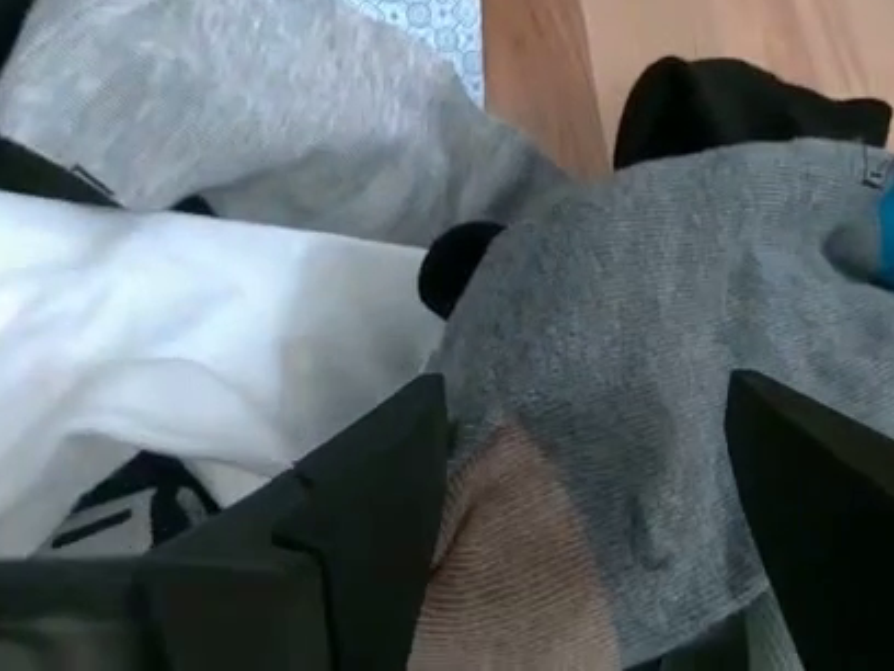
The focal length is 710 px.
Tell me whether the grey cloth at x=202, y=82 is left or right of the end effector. left
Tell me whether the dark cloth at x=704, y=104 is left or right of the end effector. right
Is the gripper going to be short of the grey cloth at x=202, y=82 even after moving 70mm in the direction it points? no
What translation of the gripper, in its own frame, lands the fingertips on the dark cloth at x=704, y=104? right by 31mm, up by 35mm, forward by 79mm
